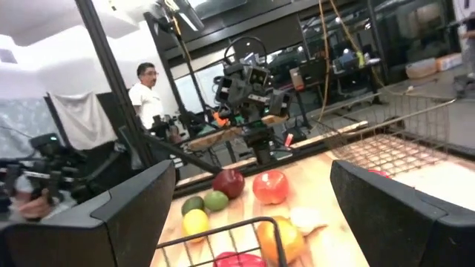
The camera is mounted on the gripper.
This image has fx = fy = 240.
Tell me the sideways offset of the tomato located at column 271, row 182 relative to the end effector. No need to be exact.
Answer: 0.07 metres right
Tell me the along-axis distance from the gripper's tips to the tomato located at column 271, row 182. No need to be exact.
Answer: around 0.36 metres
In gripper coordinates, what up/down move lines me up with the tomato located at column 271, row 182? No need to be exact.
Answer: 0.23 metres down
